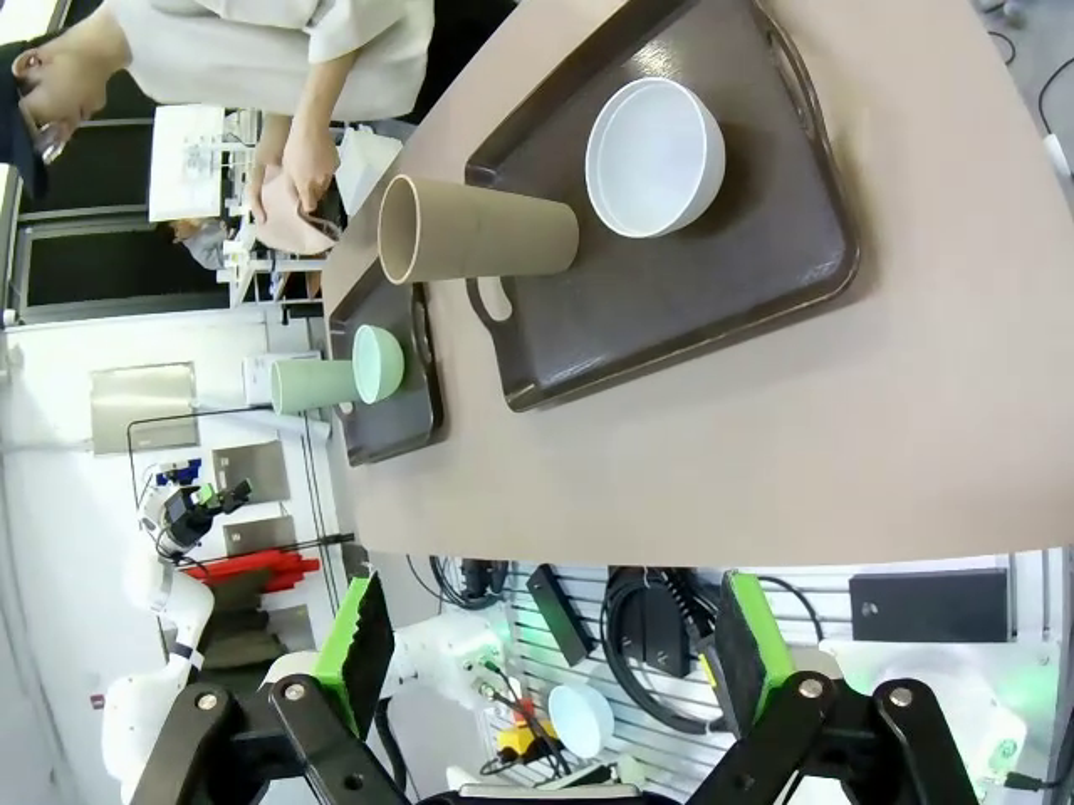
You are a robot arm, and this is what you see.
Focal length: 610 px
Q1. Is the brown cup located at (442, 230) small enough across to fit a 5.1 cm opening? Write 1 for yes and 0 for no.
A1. 0

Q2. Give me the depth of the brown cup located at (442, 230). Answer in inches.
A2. ~17.2 in

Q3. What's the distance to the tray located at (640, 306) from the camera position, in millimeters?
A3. ~483 mm

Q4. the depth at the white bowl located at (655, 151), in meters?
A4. ~0.427 m

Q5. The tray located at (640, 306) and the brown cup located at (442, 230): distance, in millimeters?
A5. ~168 mm

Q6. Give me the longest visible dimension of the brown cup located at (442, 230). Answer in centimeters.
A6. ~17.4 cm

